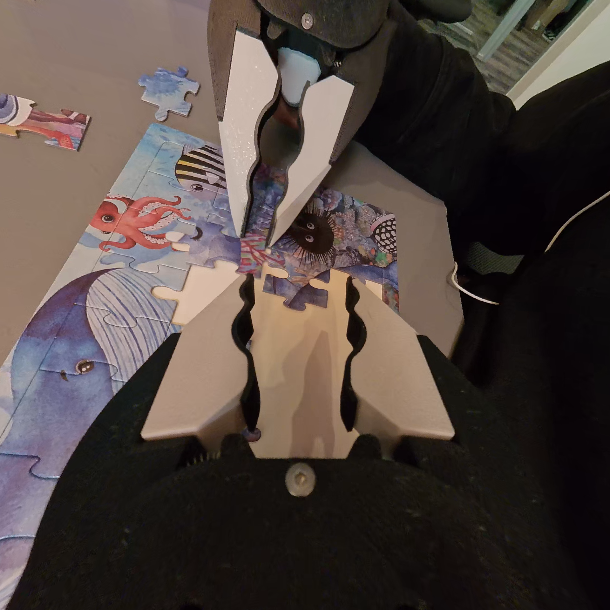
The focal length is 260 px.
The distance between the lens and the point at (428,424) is 2.5 inches.
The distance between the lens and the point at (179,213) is 6.8 inches.
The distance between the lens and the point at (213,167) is 7.8 inches.
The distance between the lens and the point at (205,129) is 8.3 inches.
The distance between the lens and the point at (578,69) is 70.1 inches.
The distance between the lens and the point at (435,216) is 10.6 inches.
